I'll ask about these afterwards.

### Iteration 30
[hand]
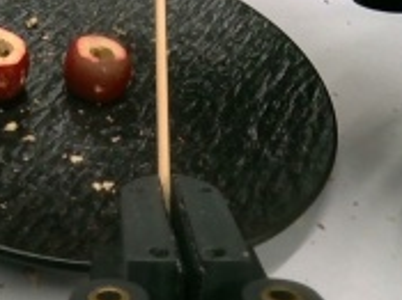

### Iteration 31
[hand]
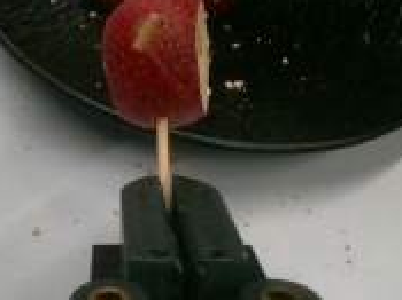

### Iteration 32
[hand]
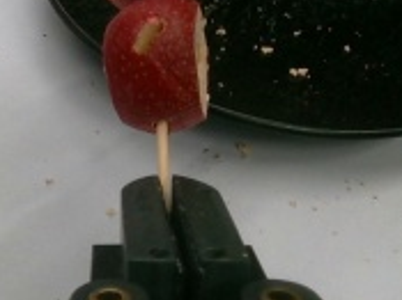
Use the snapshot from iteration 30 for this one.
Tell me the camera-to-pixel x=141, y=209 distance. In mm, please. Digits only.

93

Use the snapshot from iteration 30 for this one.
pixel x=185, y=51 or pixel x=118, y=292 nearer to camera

pixel x=118, y=292

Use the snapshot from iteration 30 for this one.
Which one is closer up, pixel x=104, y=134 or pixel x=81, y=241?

pixel x=81, y=241

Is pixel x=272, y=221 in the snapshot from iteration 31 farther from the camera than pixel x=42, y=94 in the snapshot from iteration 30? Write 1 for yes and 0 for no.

0

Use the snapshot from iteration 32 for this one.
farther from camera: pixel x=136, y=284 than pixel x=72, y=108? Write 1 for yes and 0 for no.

0

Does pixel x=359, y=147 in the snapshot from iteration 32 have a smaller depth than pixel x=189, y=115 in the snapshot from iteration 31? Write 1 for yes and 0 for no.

0

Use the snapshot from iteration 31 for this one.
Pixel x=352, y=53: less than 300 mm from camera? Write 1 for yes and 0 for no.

1

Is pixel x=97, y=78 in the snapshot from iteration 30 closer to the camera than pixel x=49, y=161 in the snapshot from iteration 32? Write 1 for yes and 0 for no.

0

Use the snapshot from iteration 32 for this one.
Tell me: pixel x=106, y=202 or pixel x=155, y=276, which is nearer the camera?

pixel x=155, y=276

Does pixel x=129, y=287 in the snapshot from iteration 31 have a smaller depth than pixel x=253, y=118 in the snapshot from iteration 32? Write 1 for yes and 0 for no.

1

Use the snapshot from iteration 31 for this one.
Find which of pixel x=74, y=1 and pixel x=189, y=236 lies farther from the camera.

pixel x=74, y=1

